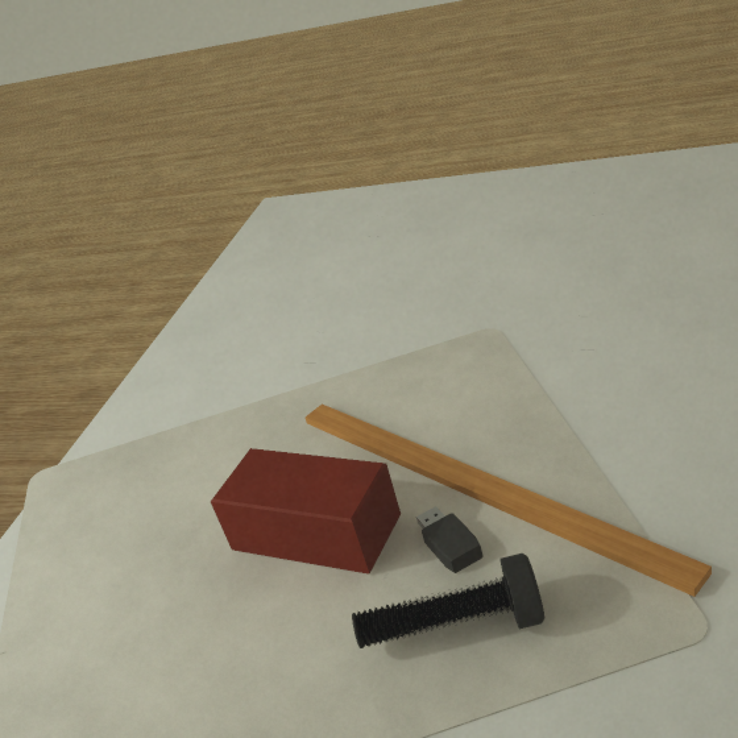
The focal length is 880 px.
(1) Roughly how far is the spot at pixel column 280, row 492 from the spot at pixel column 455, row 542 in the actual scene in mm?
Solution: 89
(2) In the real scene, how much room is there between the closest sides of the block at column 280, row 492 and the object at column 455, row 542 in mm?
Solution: 12
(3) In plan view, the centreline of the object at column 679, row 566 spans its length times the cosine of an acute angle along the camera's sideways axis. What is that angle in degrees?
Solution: 44
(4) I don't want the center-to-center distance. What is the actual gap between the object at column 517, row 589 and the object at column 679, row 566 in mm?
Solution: 34
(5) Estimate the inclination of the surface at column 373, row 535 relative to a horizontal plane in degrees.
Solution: 90
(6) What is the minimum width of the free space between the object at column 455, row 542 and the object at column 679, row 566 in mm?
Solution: 20
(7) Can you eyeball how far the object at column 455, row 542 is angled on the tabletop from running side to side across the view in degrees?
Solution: 63
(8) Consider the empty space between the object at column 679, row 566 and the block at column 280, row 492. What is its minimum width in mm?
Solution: 29
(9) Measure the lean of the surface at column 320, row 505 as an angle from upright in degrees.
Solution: 90
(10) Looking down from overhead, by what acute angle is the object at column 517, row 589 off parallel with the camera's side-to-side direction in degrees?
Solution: 6
